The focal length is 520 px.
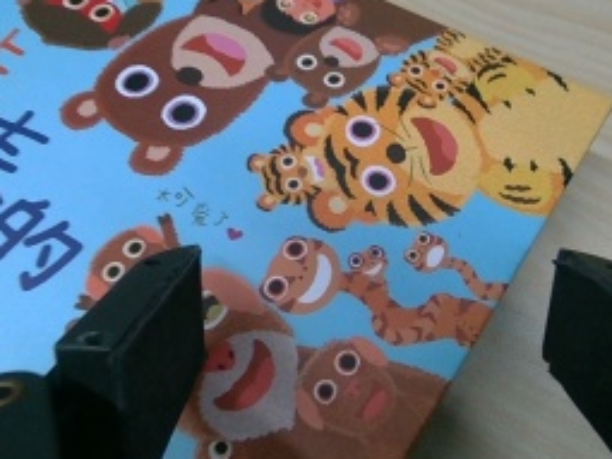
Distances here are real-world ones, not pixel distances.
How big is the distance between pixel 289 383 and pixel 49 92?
0.102m

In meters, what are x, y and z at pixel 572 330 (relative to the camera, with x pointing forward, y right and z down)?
(0.086, 0.045, 0.017)

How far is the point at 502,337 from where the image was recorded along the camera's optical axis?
0.437 ft

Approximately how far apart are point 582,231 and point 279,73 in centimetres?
9.6

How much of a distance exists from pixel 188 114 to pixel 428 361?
0.085 meters

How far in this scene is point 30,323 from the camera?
0.363 feet

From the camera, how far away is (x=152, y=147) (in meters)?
0.131

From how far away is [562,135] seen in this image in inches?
4.93

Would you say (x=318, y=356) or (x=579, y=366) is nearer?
(x=579, y=366)

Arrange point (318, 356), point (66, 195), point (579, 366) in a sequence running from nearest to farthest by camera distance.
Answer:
point (579, 366), point (318, 356), point (66, 195)

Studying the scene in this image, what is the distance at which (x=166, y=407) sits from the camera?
7.4 cm

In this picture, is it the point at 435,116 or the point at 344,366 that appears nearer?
the point at 344,366

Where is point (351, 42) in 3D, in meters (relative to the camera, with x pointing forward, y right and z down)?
(0.145, 0.013, -0.052)

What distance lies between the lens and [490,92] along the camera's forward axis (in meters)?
0.133

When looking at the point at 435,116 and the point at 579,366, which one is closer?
the point at 579,366

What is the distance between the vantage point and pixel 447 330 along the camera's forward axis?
0.104 metres

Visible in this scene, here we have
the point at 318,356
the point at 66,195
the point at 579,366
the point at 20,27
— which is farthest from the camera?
the point at 20,27

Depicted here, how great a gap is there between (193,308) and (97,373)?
0.078 ft

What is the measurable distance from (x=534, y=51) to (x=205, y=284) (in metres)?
0.143

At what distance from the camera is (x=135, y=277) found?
8.0 centimetres

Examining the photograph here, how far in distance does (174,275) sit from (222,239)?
0.124ft

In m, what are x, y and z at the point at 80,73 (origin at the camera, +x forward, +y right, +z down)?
(0.145, -0.061, -0.043)

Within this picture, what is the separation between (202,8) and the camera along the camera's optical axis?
155mm
